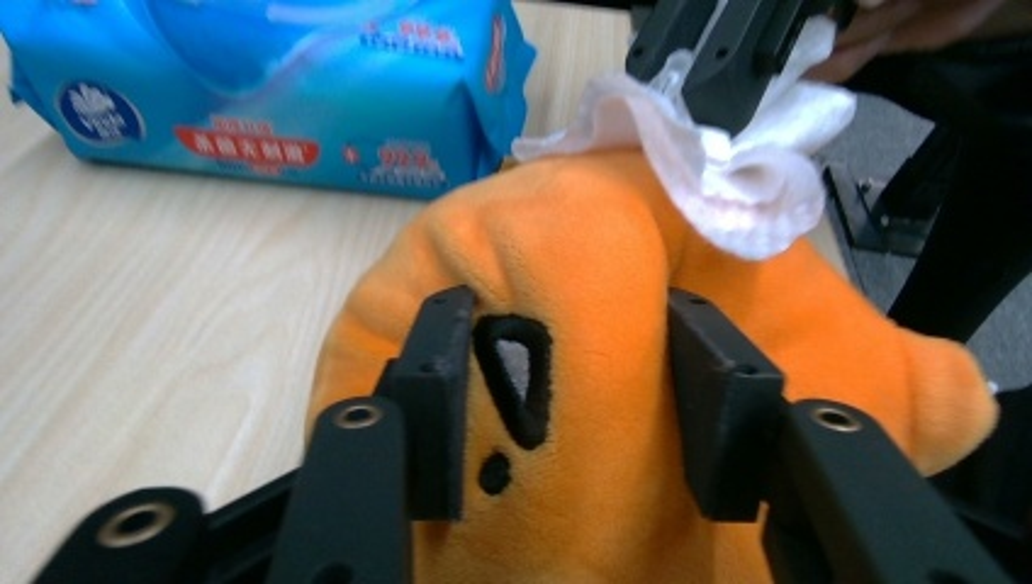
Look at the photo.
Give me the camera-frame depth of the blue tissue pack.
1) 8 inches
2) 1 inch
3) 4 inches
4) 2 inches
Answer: 1) 8 inches
